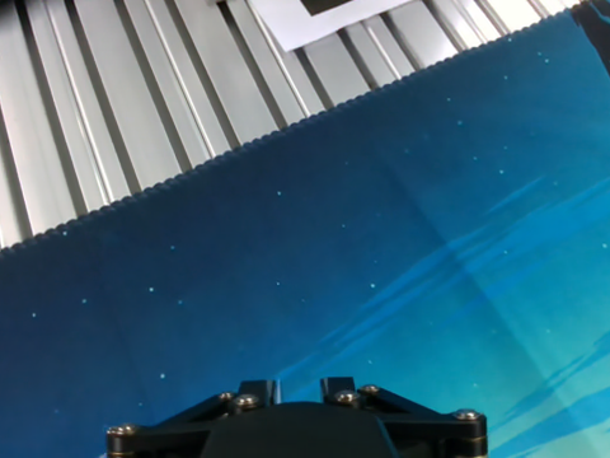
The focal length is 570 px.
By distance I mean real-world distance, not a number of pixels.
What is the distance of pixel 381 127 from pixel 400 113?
20 mm

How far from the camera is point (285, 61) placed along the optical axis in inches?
18.67

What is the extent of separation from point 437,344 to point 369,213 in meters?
0.103

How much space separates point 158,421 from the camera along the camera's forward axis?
34.9 centimetres

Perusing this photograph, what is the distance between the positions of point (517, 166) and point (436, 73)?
102 mm

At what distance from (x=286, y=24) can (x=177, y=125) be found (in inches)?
5.15

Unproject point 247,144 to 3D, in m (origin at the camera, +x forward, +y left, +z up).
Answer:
(0.438, 0.044, 0.064)

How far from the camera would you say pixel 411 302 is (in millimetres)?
379

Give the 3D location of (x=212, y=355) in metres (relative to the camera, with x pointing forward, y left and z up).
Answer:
(0.366, 0.059, -0.081)

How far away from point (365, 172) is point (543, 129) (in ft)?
0.460

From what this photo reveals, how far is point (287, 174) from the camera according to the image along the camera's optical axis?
0.425 m

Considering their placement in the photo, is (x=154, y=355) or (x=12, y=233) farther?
(x=12, y=233)

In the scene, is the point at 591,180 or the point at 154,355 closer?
the point at 154,355

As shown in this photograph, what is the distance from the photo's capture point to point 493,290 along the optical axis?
38.1 cm

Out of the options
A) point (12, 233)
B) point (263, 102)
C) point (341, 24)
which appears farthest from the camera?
point (341, 24)

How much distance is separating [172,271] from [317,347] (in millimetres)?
112

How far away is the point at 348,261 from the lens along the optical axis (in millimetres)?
393

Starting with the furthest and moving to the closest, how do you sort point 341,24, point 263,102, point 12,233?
1. point 341,24
2. point 263,102
3. point 12,233

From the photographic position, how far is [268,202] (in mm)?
415

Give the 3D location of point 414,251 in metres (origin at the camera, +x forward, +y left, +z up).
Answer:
(0.395, -0.076, -0.015)

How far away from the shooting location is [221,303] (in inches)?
15.04

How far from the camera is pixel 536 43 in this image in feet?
1.554
